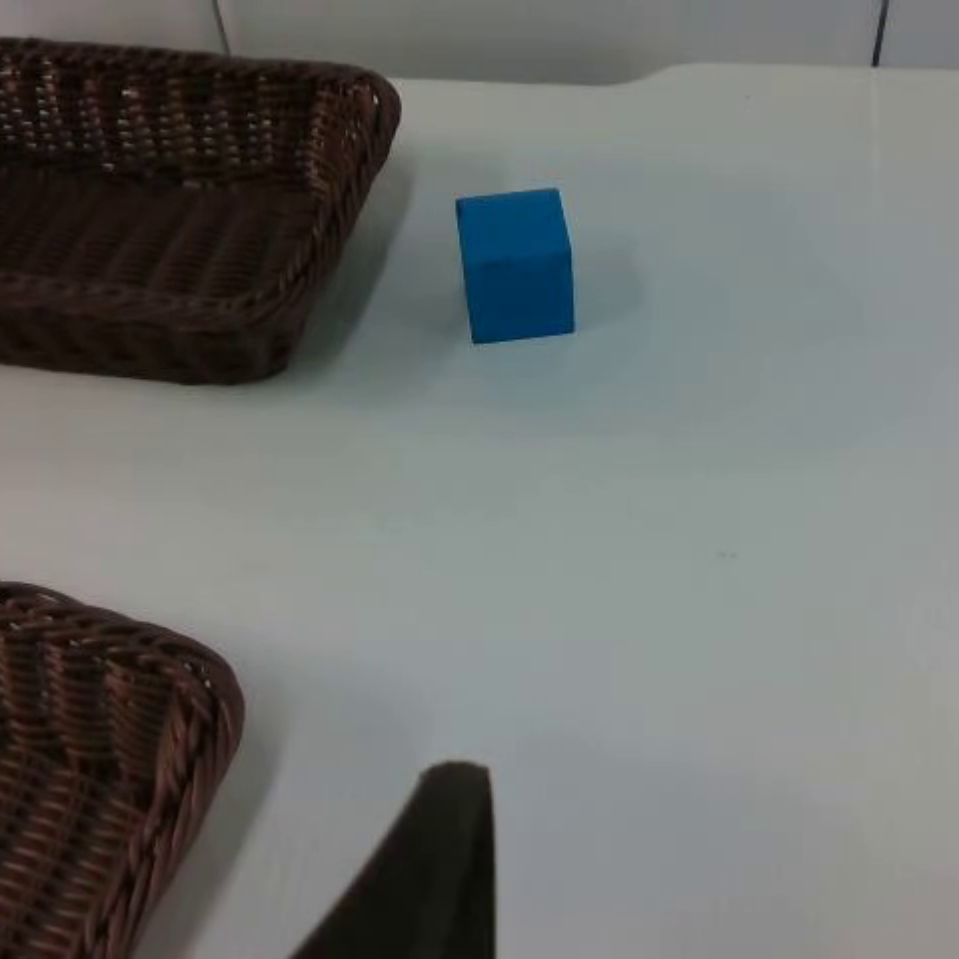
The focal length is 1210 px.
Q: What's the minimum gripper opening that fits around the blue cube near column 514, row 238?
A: ~0.048 m
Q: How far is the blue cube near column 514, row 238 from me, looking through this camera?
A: ~0.554 m
